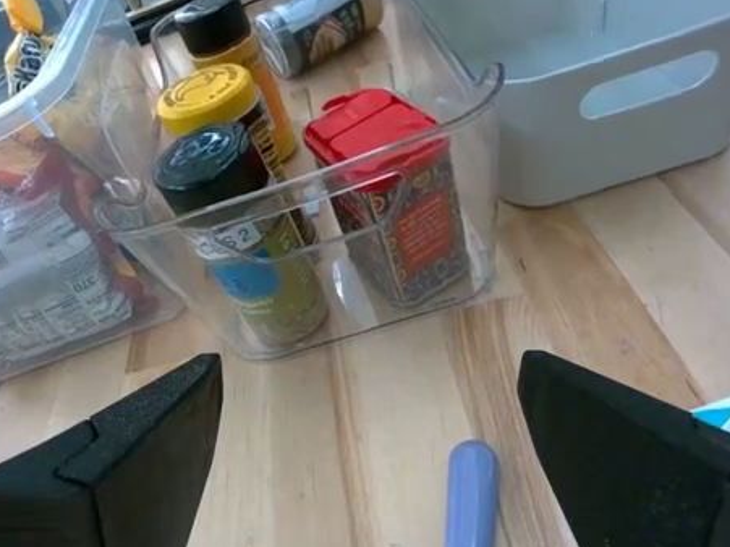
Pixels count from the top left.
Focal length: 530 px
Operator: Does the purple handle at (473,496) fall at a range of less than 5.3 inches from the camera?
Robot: No
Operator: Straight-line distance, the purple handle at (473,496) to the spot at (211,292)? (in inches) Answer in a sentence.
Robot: I'd say 5.2 inches.
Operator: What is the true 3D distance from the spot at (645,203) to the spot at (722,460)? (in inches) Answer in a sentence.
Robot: That's roughly 9.2 inches.
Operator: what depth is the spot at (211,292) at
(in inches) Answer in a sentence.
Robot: It's about 8.8 inches away.
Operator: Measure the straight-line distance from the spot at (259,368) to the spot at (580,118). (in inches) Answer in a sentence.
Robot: I get 7.5 inches.
